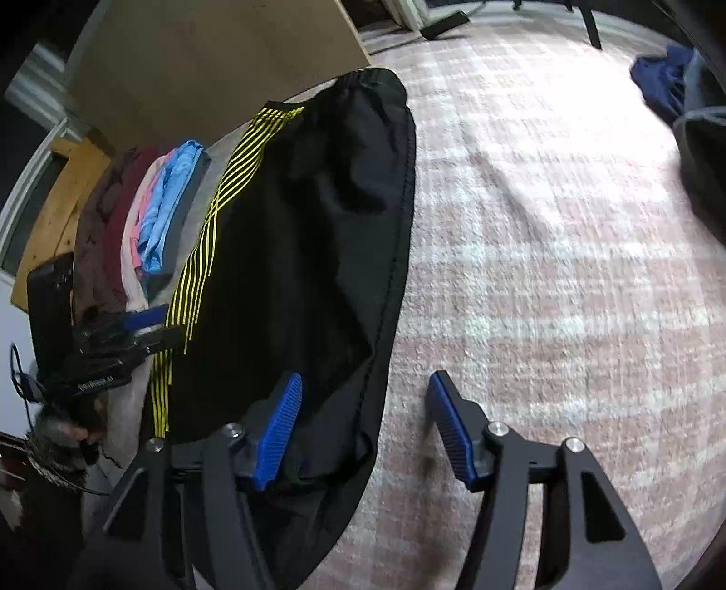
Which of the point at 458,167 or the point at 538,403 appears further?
the point at 458,167

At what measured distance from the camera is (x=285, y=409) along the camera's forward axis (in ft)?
0.31

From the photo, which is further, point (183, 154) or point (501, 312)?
point (183, 154)

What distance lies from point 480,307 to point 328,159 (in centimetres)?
12.7

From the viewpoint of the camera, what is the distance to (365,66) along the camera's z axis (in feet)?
0.86

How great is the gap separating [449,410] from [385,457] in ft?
0.16

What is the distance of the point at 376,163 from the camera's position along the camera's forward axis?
147mm

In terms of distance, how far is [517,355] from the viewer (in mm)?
107

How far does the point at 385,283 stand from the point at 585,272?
0.325 ft

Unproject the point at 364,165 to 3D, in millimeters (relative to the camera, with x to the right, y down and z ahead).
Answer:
(1, -78, 146)

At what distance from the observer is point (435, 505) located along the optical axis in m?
0.10

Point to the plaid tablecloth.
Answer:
(544, 253)

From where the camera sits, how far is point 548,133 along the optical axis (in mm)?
129

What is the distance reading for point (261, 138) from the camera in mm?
208

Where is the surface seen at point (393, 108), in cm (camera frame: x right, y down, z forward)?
(2.1, -13.3, 15.9)

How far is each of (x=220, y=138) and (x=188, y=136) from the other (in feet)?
0.20

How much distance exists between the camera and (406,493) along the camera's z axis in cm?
10.6

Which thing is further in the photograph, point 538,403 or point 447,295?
point 447,295
